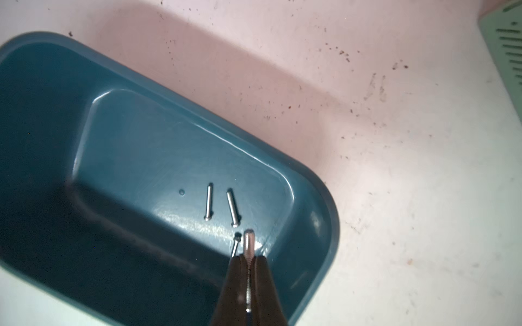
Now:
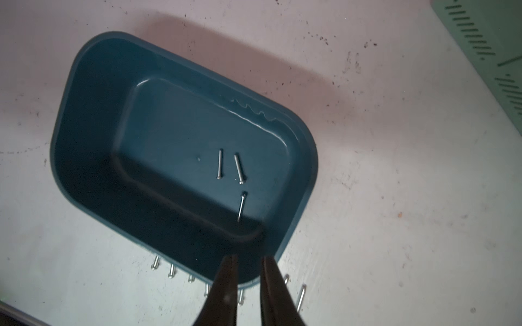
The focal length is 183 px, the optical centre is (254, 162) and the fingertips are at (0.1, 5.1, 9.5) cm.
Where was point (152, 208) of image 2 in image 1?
[123, 255]
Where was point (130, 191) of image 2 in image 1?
[94, 232]
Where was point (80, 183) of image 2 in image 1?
[16, 236]
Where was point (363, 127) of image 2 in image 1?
[381, 166]
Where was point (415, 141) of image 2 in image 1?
[436, 184]
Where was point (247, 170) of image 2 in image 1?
[242, 209]
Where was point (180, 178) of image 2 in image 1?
[159, 215]
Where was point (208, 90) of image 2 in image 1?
[193, 114]
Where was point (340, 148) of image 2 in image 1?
[353, 188]
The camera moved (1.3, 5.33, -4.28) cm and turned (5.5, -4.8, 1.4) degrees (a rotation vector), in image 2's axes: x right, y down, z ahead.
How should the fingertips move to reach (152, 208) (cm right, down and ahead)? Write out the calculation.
Same point in image 1: (123, 255)
Lens distortion: small
With the camera's turn undone = (123, 255) rotated by (-5.5, 4.8, -1.4) degrees = (141, 275)
Shift in y = 275 - 208 = 67 px
Pixels from centre = 275 - 162 = 113 px
Depth = (focal length · move down - pixels from centre · move ahead) / shift = (183 · 5.33 - 113 · (-4.28)) / 67 = (975.39 - (-483.64)) / 67 = 1459.03 / 67 = 21.8 cm
Right of the camera ≈ -12.2 cm
Down from the camera ≈ 5.0 cm
From the fingertips = (right, down, depth) - fingertips = (-12.2, 5.0, 21.8) - (0.1, 5.1, 9.5) = (-12.3, -0.1, 12.3) cm
Is that point where the fingertips would close? no
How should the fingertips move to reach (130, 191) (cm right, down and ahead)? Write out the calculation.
Same point in image 1: (94, 232)
Lens distortion: small
With the camera's turn undone = (94, 232) rotated by (-5.5, 4.8, -1.4) degrees = (115, 251)
Shift in y = 251 - 191 = 60 px
Pixels from centre = 251 - 162 = 89 px
Depth = (focal length · move down - pixels from centre · move ahead) / shift = (183 · 5.33 - 89 · (-4.28)) / 60 = (975.39 - (-380.92)) / 60 = 1356.31 / 60 = 22.6 cm
Right of the camera ≈ -15.3 cm
Down from the camera ≈ 3.3 cm
From the fingertips = (right, down, depth) - fingertips = (-15.3, 3.3, 22.6) - (0.1, 5.1, 9.5) = (-15.4, -1.8, 13.1) cm
Is that point where the fingertips would close? no
